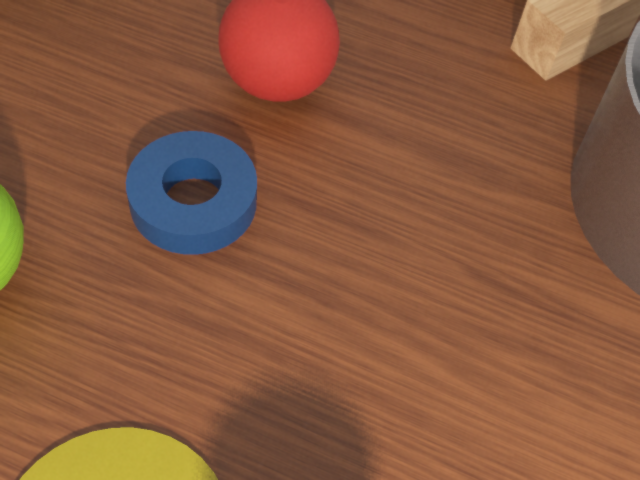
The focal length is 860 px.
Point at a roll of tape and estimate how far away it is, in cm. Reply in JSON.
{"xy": [185, 164], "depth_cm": 47.7}
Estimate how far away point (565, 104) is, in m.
0.54
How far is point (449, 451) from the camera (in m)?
0.41
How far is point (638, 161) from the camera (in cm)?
42.1
